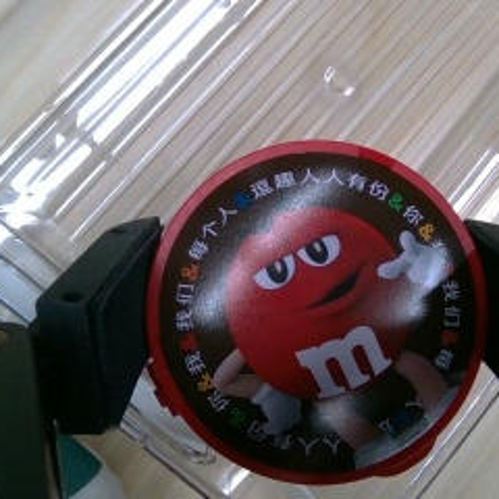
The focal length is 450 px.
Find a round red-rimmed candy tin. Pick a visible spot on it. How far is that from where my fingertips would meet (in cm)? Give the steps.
Where the fingertips would meet: at (321, 257), depth: about 11.2 cm
Round red-rimmed candy tin: at (314, 298), depth: about 8.0 cm
Forward = object depth - fingertip depth = 8.0 - 11.2 = -3.2 cm
Right of the fingertips: about -0.4 cm
Down from the fingertips: about 0.7 cm
Straight-line distance = sqrt(forward^2 + right^2 + down^2) = sqrt((-3.2)^2 + (-0.4)^2 + 0.7^2) = 3.3 cm
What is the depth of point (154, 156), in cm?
17.5
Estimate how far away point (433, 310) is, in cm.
8.2
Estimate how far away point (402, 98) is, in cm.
19.0
